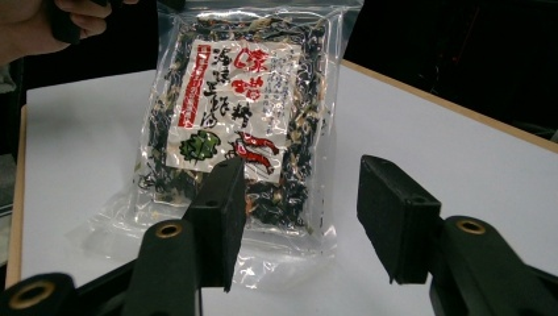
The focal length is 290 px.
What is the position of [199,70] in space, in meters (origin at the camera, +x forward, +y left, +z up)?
(0.251, 0.069, 0.077)

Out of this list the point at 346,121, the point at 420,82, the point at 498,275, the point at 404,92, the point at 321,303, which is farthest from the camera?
the point at 420,82

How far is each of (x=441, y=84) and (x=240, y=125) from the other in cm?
191.8

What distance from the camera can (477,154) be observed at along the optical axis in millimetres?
326

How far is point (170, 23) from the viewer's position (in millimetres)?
274

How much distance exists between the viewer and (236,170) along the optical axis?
0.092 meters

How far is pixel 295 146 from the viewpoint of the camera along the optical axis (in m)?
0.228

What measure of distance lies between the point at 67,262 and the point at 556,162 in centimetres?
47.8

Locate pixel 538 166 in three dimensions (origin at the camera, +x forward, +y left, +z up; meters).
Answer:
(0.311, -0.285, -0.010)

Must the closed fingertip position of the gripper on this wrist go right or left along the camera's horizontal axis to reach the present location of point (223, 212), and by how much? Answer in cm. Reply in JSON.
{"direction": "left", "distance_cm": 2.3}

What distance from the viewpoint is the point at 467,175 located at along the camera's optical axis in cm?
29.4

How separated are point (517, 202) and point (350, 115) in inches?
8.03

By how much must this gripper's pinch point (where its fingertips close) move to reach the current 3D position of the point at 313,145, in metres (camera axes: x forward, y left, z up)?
(0.117, -0.019, 0.016)

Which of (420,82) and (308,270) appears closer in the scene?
(308,270)

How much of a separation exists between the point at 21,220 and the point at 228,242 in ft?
0.828

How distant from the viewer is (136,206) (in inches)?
9.37

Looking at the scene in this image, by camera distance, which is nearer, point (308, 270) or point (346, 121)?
point (308, 270)

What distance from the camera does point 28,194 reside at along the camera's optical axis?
0.829ft

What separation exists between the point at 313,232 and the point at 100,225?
17.0cm

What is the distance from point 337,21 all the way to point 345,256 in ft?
0.641

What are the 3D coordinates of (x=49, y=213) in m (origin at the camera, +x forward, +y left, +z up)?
(0.235, 0.190, -0.047)

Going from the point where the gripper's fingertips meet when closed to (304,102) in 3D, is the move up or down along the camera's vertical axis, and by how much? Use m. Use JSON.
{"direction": "up", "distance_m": 0.052}

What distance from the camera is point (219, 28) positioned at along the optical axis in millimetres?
263

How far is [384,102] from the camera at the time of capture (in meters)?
0.428

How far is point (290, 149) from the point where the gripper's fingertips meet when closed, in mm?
116

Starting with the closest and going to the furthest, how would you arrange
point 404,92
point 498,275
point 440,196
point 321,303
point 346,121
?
point 498,275 < point 321,303 < point 440,196 < point 346,121 < point 404,92

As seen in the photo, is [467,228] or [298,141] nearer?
[467,228]
